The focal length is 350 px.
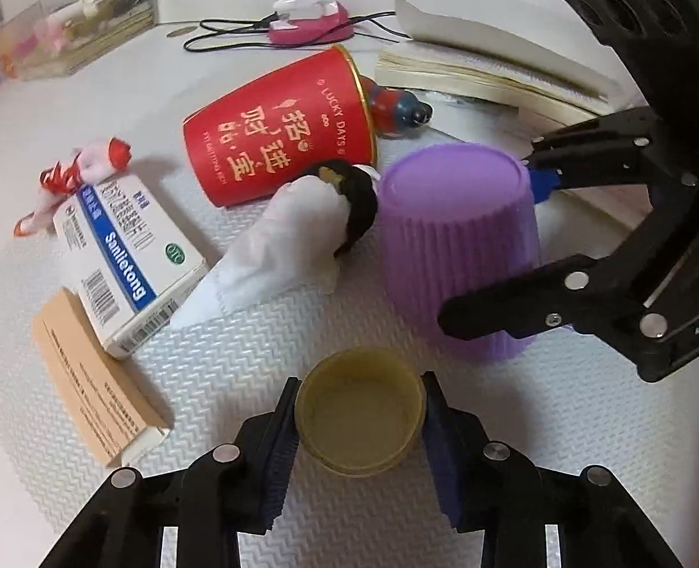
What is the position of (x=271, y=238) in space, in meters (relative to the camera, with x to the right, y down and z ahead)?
(-0.027, -0.016, 0.120)

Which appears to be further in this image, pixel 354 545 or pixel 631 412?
pixel 631 412

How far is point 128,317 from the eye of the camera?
0.118 meters

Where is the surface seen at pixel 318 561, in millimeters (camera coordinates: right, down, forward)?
(-11, 94, 92)

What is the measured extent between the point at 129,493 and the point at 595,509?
3.98 inches

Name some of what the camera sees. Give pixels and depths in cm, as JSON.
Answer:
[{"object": "white-and-blue medicine box", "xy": [127, 249], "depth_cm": 13.5}, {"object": "red-white wrapper", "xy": [80, 175], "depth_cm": 14.6}, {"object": "tan box", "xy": [94, 398], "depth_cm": 10.3}, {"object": "red paper cup", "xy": [283, 138], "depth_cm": 13.5}, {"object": "small yellow cap", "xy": [359, 410], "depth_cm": 10.4}]

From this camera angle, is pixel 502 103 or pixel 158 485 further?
pixel 502 103

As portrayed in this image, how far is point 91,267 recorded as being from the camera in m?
0.129

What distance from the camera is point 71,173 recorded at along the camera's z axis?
0.474ft

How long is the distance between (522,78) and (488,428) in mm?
258

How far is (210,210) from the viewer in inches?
6.76

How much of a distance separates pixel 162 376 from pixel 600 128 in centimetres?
22.5

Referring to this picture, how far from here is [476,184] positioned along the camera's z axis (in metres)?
0.108

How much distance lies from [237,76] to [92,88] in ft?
0.673

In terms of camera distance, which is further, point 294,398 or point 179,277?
point 179,277

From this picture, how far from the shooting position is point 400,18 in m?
0.240

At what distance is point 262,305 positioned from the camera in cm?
14.3

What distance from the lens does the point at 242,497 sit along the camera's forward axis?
2.55 inches
